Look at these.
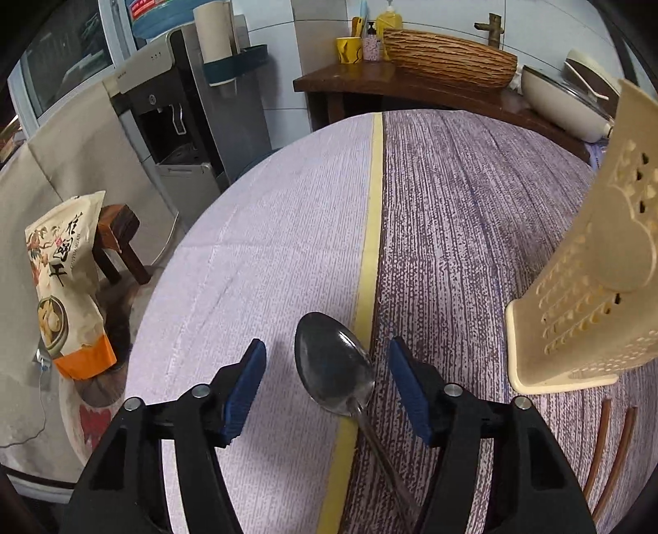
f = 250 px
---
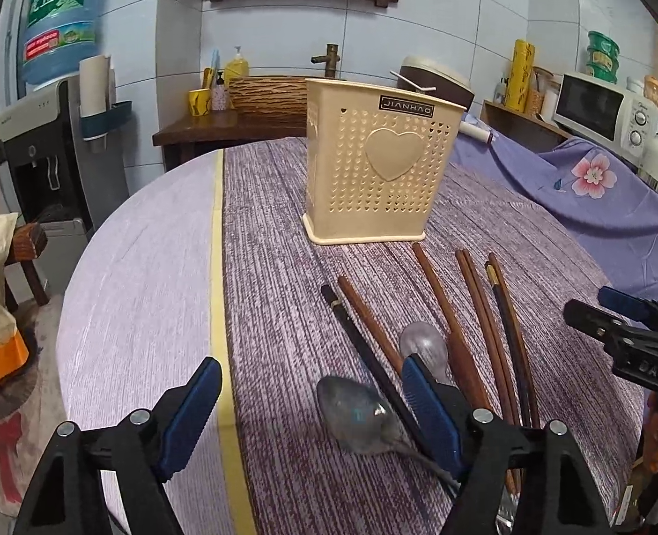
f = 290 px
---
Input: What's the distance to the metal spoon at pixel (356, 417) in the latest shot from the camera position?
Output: 0.133 m.
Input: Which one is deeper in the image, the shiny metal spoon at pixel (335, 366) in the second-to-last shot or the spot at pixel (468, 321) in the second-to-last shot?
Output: The spot at pixel (468, 321) in the second-to-last shot.
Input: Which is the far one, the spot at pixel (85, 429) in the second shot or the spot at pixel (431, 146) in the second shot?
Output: The spot at pixel (431, 146) in the second shot.
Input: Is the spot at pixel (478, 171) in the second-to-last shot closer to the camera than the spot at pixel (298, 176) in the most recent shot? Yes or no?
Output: Yes.
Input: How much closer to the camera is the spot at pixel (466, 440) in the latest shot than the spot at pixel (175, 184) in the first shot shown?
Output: 0.651 m.
